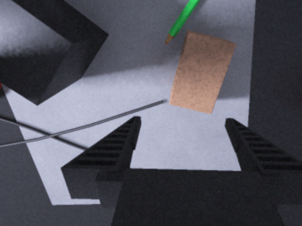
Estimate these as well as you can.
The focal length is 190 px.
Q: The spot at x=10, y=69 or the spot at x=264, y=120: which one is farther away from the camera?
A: the spot at x=264, y=120
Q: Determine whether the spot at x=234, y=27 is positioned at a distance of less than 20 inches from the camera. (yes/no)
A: yes
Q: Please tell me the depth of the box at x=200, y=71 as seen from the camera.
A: approx. 8.0 inches
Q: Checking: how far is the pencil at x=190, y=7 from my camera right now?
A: approx. 7.9 inches
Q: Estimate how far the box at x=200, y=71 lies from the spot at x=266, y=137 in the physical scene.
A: approx. 53.1 inches
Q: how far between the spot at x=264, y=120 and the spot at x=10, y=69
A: approx. 54.7 inches
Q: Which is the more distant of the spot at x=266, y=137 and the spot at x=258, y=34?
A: the spot at x=266, y=137
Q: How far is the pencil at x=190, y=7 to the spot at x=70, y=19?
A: approx. 5.2 inches
